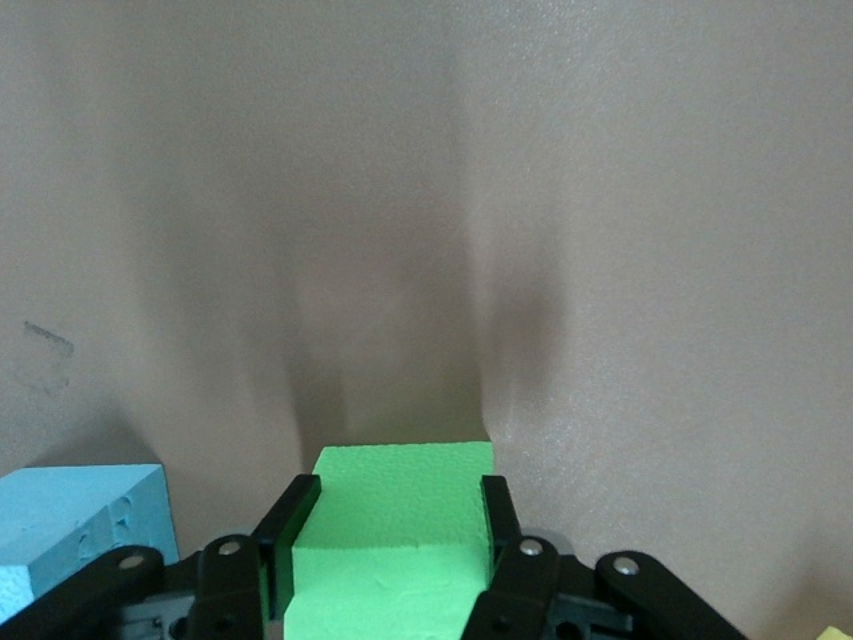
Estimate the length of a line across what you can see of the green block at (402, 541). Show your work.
True span ≈ 4.8 cm
Endpoints: (296, 541), (488, 541)
Apparent span = 488 − 296 = 192 px
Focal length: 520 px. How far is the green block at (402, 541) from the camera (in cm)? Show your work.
Distance from the camera = focal length × true span ÷ apparent span = 520 × 4.8 ÷ 192 = 13.0 cm
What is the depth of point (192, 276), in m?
0.179
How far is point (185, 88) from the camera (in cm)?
16.7
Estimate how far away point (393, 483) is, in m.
0.155
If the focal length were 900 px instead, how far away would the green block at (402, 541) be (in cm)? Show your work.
Distance from the camera = focal length × true span ÷ apparent span = 900 × 4.8 ÷ 192 = 22.5 cm
